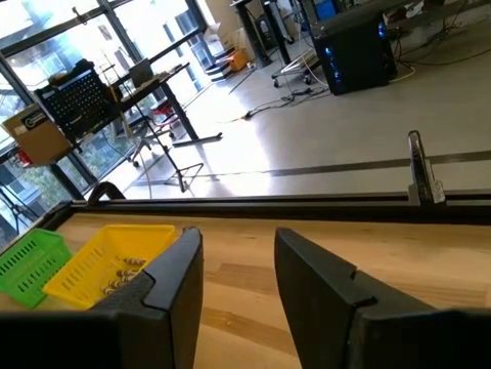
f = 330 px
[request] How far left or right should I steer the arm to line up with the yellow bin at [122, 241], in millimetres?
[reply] Left 133 mm.
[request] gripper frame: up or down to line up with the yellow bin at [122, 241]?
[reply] Down.
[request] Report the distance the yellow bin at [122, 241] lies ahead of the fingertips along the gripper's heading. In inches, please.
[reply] Roughly 11.6 in.
